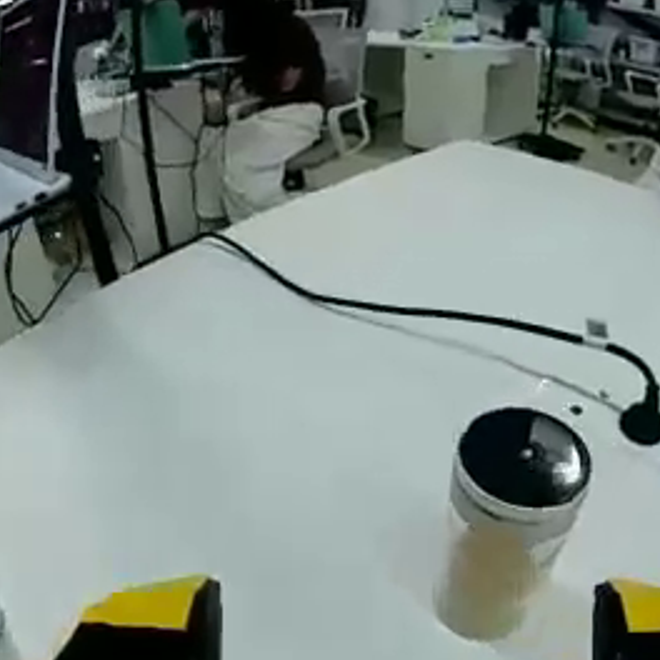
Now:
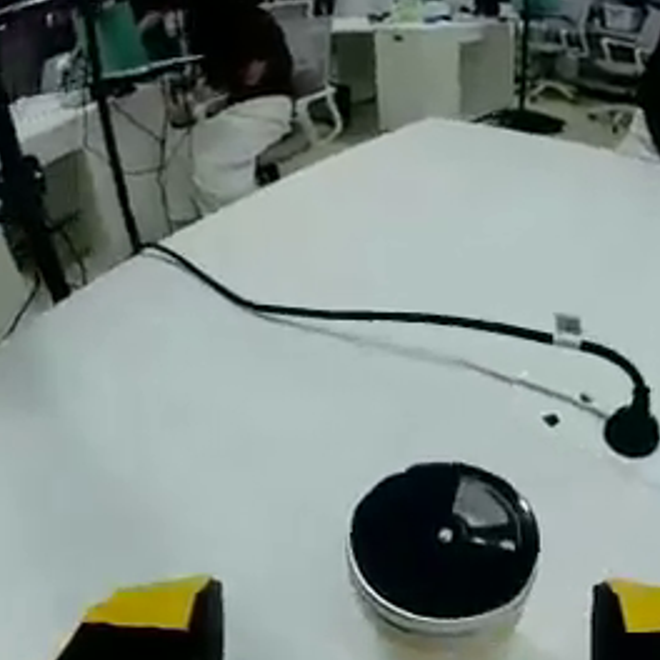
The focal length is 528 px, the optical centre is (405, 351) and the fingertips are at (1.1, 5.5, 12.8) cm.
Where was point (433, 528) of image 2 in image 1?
[515, 450]
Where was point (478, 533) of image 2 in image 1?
[558, 450]
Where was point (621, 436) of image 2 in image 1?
[633, 426]
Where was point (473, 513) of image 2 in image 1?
[553, 437]
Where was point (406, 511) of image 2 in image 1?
[485, 442]
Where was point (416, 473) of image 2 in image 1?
[492, 416]
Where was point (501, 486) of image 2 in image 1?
[564, 427]
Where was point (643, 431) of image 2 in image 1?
[653, 424]
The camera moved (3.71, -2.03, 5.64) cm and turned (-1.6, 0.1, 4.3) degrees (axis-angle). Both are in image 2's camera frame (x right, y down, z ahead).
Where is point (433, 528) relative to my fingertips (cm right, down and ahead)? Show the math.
Match in image 1: (515, 450)
Lens distortion: small
With the camera's turn undone = (515, 450) rotated by (1.6, -0.1, -4.3) degrees = (520, 426)
Parallax in y = 426 - 528 = -102 px
Pixels from centre = 426 - 351 = 75 px
Depth = (focal length × move down - pixels from centre × move ahead) / parallax = (528 × (-2.03) - 75 × 5.64) / (-102) = (-1071.84 - 423) / (-102) = -1494.84 / (-102) = 14.7 cm
Right of the camera ≈ 0.8 cm
Down from the camera ≈ 5.1 cm
From the fingertips = (right, down, depth) - fingertips = (0.8, 5.1, 14.7) - (1.1, 5.5, 12.8) = (-0.3, -0.4, 1.9) cm
Would closing now pinch that exact spot? no
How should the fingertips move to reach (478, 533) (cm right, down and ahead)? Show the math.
Match in image 1: (558, 450)
Lens distortion: small
With the camera's turn undone = (558, 450) rotated by (1.6, -0.1, -4.3) degrees = (563, 423)
Parallax in y = 423 - 533 = -110 px
Pixels from centre = 423 - 351 = 72 px
Depth = (focal length × move down - pixels from centre × move ahead) / parallax = (528 × (-2.03) - 72 × 5.64) / (-110) = (-1071.84 - 406.08) / (-110) = -1477.92 / (-110) = 13.4 cm
Right of the camera ≈ 2.0 cm
Down from the camera ≈ 4.9 cm
From the fingertips = (right, down, depth) - fingertips = (2.0, 4.9, 13.4) - (1.1, 5.5, 12.8) = (0.9, -0.6, 0.6) cm
Would closing now pinch that exact spot? maybe
